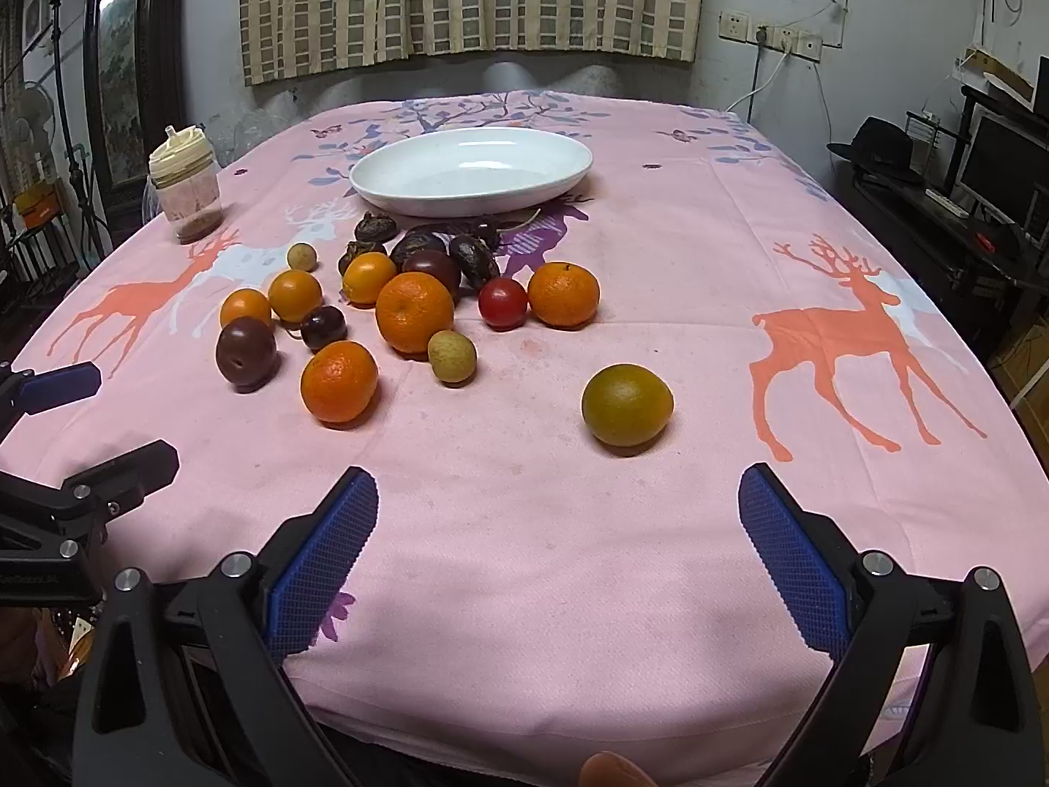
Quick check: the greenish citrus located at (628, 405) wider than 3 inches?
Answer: No
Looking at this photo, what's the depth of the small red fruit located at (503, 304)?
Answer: 26.4 centimetres
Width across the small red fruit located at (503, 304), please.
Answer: 3.1 centimetres
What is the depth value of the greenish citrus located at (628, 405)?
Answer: 19.1 centimetres
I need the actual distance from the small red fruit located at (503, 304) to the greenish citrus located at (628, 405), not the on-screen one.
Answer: 10.8 centimetres
